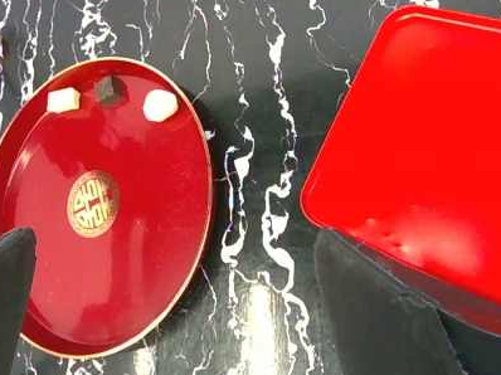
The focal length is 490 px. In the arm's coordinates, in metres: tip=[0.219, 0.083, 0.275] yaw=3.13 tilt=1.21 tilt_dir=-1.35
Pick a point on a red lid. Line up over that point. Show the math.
Red lid: at (446, 164)
Going straight down, the gripper lands at: (363, 281)
Offset right in the picture ≈ 0.067 m
Offset up in the picture ≈ 0.080 m
Picture right, in the arm's axes = (cos(yaw), sin(yaw)) = (cos(3.13), sin(3.13)) = (-1.000, 0.012)
Picture up, in the arm's axes = (-sin(yaw), cos(yaw)) = (-0.012, -1.000)
Move = offset right × picture right + offset up × picture up = 0.067 × (-1.000, 0.012) + 0.080 × (-0.012, -1.000) = (-0.068, -0.079) m
Goal = tip + move = (0.219, 0.083) + (-0.068, -0.079) = (0.151, 0.004) m
Distance to move = √((-0.068)² + (-0.079)²) = 0.104 m
Already lined up (within 0.02 m)? 0.104 ≥ 0.02, so no
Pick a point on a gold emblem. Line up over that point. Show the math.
Gold emblem: at (93, 199)
Going straight down, the gripper lands at: (363, 281)
Offset right in the picture ≈ -0.258 m
Offset up in the picture ≈ 0.094 m
Picture right, in the arm's axes = (cos(yaw), sin(yaw)) = (cos(3.13), sin(3.13)) = (-1.000, 0.012)
Picture up, in the arm's axes = (-sin(yaw), cos(yaw)) = (-0.012, -1.000)
Move = offset right × picture right + offset up × picture up = -0.258 × (-1.000, 0.012) + 0.094 × (-0.012, -1.000) = (0.257, -0.097) m
Goal = tip + move = (0.219, 0.083) + (0.257, -0.097) = (0.476, -0.014) m
Distance to move = √(0.257² + (-0.097)²) = 0.275 m
Already lined up (within 0.02 m)? 0.275 ≥ 0.02, so no
